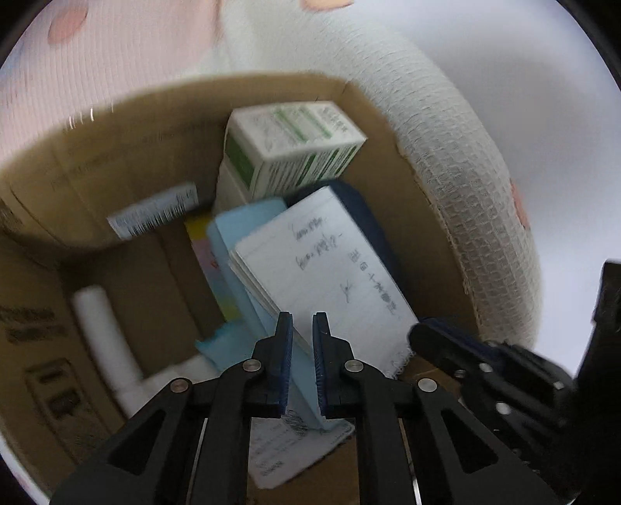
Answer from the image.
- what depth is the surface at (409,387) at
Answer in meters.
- Approximately 0.064 meters
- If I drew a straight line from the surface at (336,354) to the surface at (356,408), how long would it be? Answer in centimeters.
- Approximately 2.5 centimeters
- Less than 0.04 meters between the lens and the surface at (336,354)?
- No
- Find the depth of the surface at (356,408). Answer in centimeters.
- Approximately 6.0 centimeters
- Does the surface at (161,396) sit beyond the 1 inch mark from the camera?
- Yes
